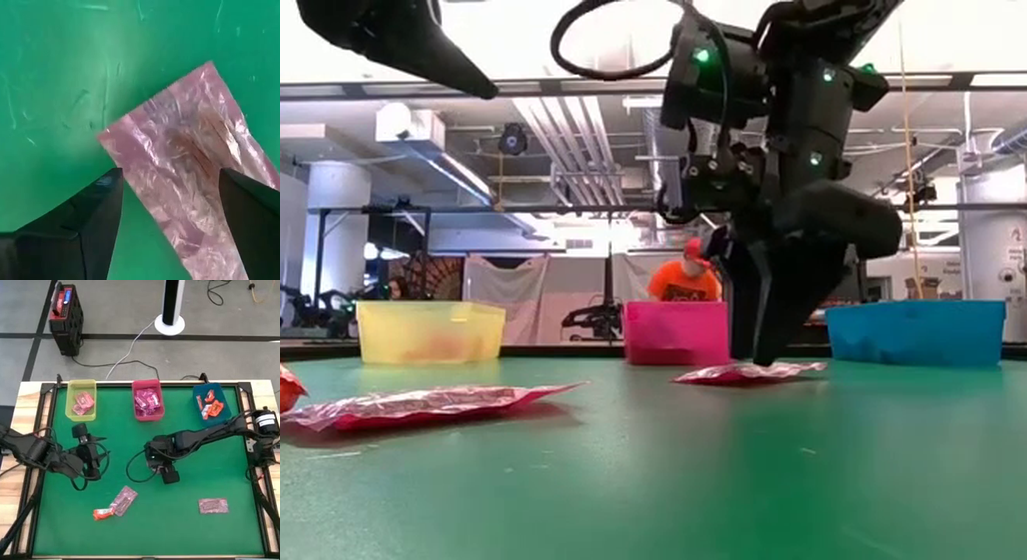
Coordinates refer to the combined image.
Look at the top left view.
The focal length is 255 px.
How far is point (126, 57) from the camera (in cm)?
11.6
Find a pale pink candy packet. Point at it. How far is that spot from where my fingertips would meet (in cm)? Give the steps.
Where the fingertips would meet: pixel (179, 183), depth ≈ 10.9 cm
Pale pink candy packet: pixel (205, 109), depth ≈ 11.8 cm
Ahead = object depth - fingertip depth = 11.8 - 10.9 = 0.9 cm
Right of the fingertips ≈ 1.3 cm
Down from the fingertips ≈ -3.3 cm
Total distance = √(ahead² + right² + down²) = √(0.9² + 1.3² + (-3.3)²) = 3.7 cm
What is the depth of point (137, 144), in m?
0.116
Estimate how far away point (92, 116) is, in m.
0.117
